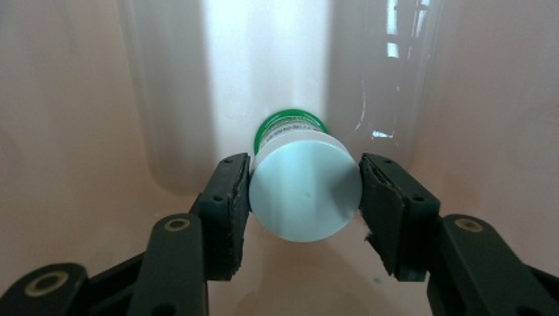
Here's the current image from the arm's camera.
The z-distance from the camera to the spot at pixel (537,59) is 145 millimetres.
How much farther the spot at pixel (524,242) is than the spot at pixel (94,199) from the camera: 44 millimetres.
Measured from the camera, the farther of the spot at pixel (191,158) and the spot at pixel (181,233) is the spot at pixel (191,158).
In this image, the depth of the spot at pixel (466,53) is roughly 140 millimetres.
